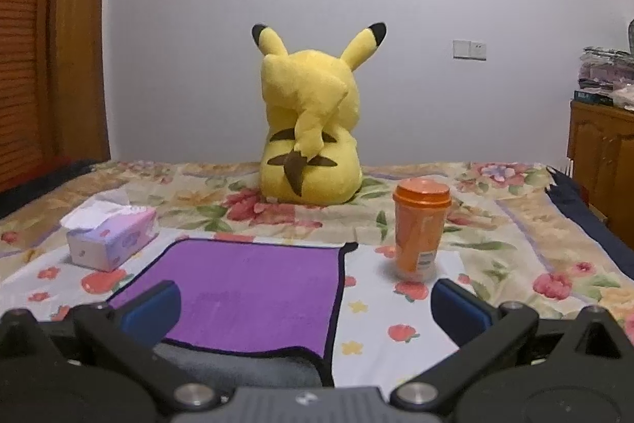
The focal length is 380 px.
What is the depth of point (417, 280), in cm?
50.9
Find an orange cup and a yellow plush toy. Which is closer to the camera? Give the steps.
Orange cup: pixel (421, 198), depth ≈ 47.2 cm
Yellow plush toy: pixel (310, 164), depth ≈ 81.7 cm
Compare the depths: 47.2 < 81.7
Closer: orange cup
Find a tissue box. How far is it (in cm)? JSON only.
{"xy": [105, 247], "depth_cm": 50.1}
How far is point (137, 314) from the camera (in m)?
0.097
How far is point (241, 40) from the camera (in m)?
1.751
